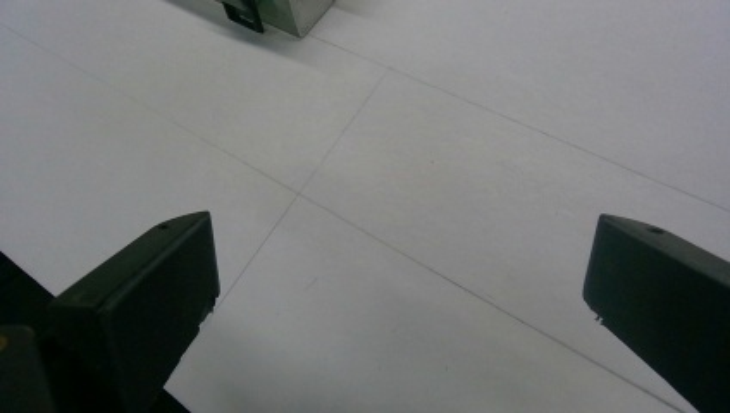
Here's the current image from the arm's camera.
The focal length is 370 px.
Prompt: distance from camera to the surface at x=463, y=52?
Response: 8.8 inches

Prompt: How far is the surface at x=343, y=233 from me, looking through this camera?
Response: 7.4 inches

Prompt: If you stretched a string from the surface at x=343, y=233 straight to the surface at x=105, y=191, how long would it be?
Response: 5.5 inches

